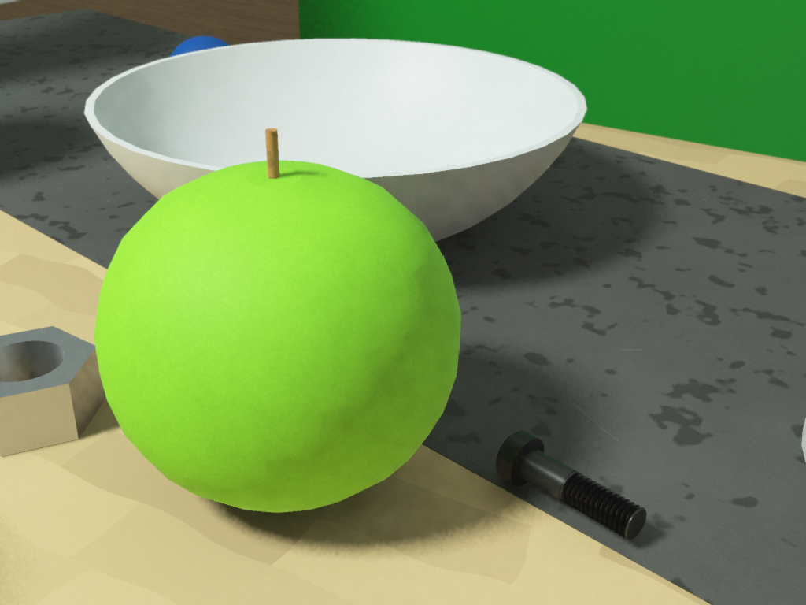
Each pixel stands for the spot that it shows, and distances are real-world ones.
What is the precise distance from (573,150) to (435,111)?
2.87 inches

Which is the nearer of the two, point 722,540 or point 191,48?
point 722,540

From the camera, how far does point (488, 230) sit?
0.37m

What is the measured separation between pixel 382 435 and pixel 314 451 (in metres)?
0.01

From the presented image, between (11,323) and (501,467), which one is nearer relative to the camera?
(501,467)

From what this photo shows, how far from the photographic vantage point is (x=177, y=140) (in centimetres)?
39.0

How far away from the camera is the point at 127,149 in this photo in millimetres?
300

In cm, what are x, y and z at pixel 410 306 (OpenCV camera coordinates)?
(0.1, 0.1, 19.3)

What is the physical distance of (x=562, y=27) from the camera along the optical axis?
2.810 ft

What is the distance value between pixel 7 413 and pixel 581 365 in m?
0.16

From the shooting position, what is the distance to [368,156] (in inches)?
16.65

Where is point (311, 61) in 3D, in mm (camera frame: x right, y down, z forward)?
(-41, -109, 435)

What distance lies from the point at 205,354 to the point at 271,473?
0.03m

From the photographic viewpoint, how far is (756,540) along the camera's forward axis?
8.48 inches

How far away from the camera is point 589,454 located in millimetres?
243

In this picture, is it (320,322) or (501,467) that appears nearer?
(320,322)

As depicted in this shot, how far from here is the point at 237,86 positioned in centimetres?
42.2
